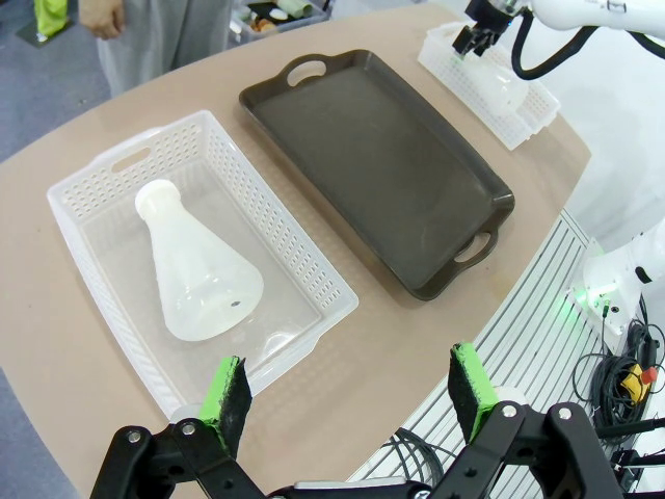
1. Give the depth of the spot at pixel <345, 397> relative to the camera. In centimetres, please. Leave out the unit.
40.4
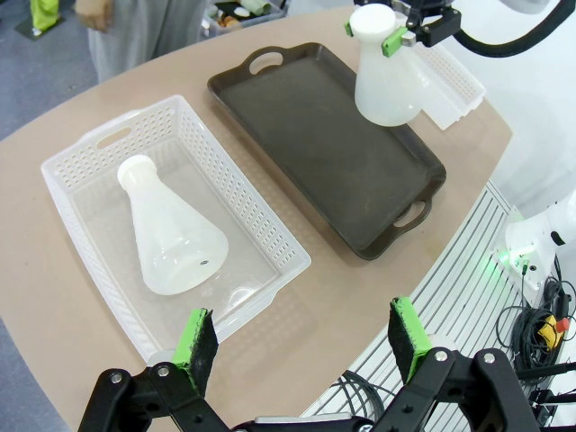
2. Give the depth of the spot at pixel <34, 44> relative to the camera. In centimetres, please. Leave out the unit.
145.7
